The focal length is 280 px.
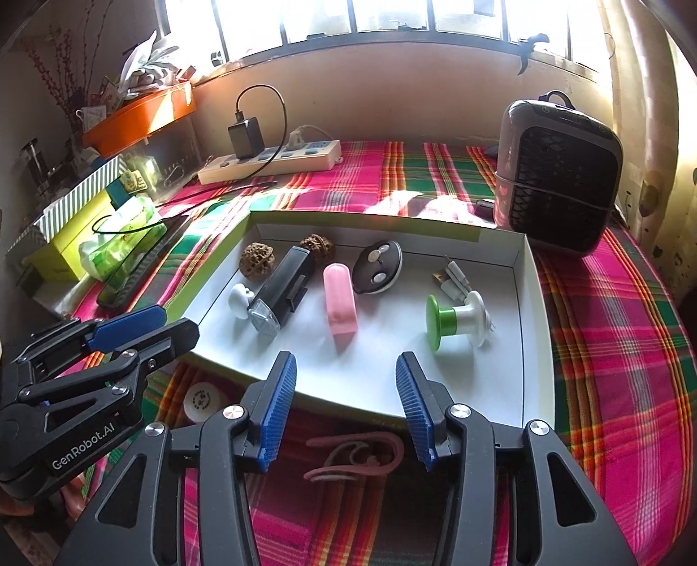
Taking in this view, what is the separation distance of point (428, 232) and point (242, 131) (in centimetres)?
34.9

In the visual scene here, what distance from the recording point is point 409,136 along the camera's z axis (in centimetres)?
46.0

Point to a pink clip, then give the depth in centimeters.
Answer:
(340, 303), 16.8 centimeters

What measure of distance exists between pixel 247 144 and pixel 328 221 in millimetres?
280

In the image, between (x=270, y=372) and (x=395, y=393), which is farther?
(x=395, y=393)

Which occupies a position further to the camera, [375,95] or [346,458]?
[375,95]

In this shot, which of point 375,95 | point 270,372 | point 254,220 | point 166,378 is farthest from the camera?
point 375,95

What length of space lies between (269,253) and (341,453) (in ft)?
0.512

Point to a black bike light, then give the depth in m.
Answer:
(281, 291), 0.179 m

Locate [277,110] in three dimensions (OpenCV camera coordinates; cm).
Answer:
(-14.3, -35.2, 47.0)

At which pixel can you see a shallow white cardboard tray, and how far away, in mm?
[532,303], 148 mm

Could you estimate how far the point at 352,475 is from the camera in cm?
10.5

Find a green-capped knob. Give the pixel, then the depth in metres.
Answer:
(449,321), 0.148 metres

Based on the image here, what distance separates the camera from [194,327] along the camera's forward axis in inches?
5.32

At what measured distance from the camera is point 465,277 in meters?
0.199

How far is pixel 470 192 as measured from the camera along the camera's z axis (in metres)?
0.298

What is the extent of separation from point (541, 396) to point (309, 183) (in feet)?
1.127

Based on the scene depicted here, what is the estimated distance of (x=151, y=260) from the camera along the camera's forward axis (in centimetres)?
27.0

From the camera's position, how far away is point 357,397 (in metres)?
0.147

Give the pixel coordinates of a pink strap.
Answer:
[355, 455]

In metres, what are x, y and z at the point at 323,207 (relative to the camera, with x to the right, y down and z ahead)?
(-0.027, -0.084, 0.299)

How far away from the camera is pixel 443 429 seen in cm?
7.0
